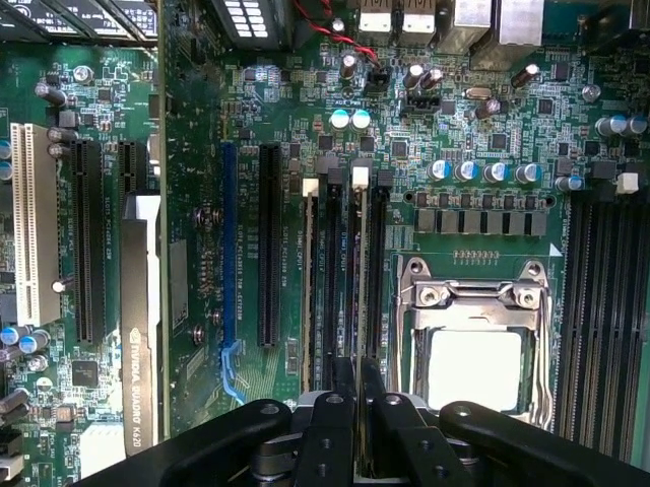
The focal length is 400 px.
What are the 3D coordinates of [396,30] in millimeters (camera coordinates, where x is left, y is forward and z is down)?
(-31, 169, -92)

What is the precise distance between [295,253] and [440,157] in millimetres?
80

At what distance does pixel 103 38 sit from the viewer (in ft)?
0.558

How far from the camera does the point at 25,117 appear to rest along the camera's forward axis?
0.176 meters

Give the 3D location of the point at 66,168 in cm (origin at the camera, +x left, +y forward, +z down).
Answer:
(11.6, 17.8, -3.6)

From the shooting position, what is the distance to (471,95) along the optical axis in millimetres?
179

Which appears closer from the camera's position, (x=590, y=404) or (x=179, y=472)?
(x=179, y=472)

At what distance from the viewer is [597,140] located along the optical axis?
0.184m

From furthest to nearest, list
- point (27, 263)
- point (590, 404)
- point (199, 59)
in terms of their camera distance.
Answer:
point (590, 404), point (27, 263), point (199, 59)

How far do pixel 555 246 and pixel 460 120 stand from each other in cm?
7.4

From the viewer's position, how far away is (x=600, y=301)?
0.189m

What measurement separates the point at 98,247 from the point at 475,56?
188 millimetres

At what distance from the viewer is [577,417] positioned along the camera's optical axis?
0.193 meters

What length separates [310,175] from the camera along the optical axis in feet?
0.596

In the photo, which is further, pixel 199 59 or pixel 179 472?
pixel 199 59

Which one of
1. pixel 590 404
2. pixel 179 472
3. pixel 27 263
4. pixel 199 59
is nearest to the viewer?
pixel 179 472

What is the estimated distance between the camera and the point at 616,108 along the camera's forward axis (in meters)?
0.183

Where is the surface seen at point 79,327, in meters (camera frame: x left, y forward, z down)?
(0.109, 0.177, 0.035)

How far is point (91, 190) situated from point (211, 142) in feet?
0.212

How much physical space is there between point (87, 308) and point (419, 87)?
0.583 feet

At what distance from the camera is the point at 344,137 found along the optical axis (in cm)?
18.1

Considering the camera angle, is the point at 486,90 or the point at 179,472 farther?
the point at 486,90

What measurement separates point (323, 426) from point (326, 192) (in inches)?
4.24
